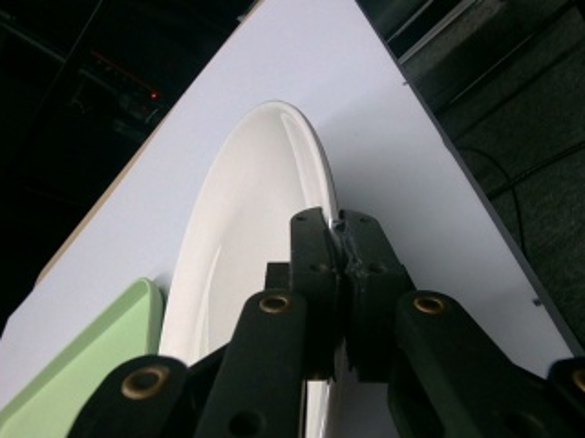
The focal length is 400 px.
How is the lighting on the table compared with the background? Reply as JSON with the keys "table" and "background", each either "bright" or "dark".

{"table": "bright", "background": "dark"}

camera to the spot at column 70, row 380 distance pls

~36.0 centimetres

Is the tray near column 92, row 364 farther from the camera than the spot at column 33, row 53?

no

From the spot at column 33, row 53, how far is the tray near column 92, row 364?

~188.1 centimetres

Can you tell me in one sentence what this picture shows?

A black robotic gripper is at the rim of a white oval dish on a pale table, with a light green tray beside it and a dark floor area beyond.

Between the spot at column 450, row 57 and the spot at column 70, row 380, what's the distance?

~116.7 centimetres

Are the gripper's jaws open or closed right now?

The gripper's jaws are closed together at the rim of the white dish.

